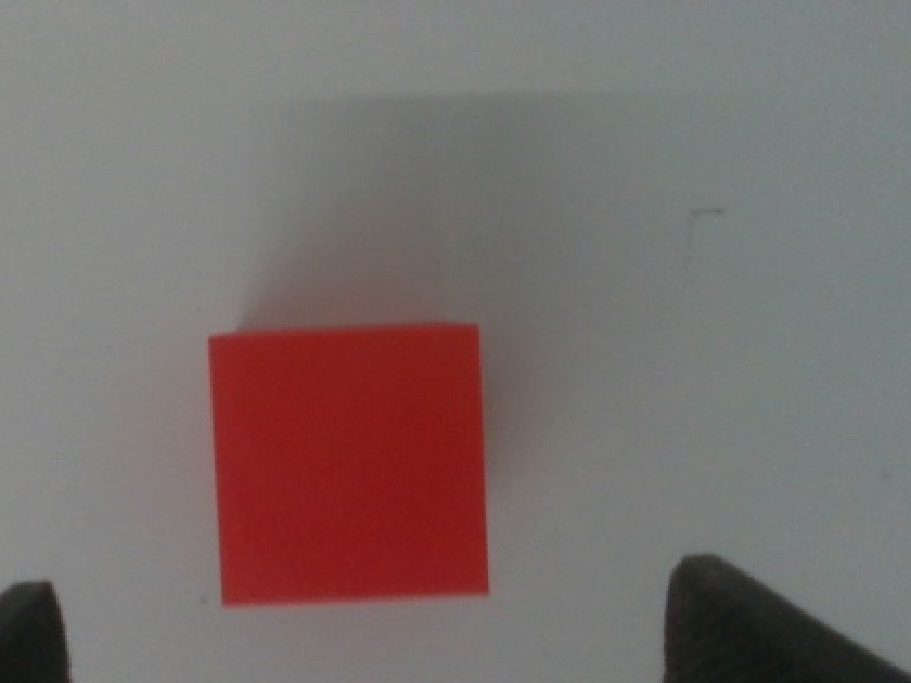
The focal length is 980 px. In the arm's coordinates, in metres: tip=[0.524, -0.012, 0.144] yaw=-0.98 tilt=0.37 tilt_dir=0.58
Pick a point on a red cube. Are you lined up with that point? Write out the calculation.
Red cube: pixel (345, 402)
Where the gripper would land: (371, 545)
Gap right in the picture ≈ -0.004 m
Gap up in the picture ≈ 0.027 m
Picture right, in the arm's axes = (cos(yaw), sin(yaw)) = (cos(-0.98), sin(-0.98)) = (0.557, -0.830)
Picture up, in the arm's axes = (-sin(yaw), cos(yaw)) = (0.830, 0.557)
Move = gap right × picture right + gap up × picture up = -0.004 × (0.557, -0.830) + 0.027 × (0.830, 0.557) = (0.020, 0.018) m
New position = tip + move = (0.524, -0.012) + (0.020, 0.018) = (0.544, 0.006) m
Length of the move = √(0.020² + 0.018²) = 0.027 m
Lined up (within 0.02 m)? 0.027 ≥ 0.02, so no
